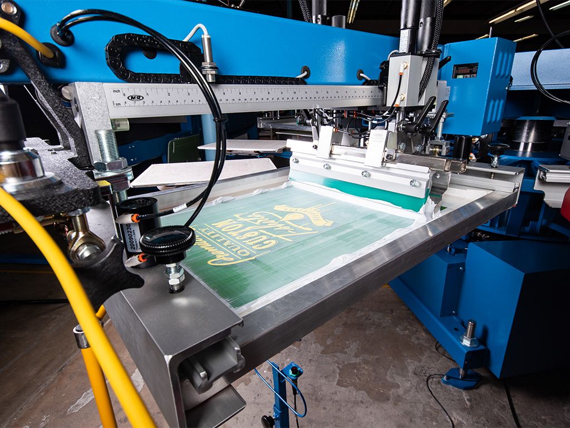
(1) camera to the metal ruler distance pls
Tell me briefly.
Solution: About 532 mm.
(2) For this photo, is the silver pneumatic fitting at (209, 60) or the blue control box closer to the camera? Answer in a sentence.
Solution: That's the silver pneumatic fitting.
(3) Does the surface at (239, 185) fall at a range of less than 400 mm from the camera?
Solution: No
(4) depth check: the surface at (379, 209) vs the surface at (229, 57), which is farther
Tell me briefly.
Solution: The surface at (379, 209).
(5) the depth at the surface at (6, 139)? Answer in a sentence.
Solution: It's 303 mm away.
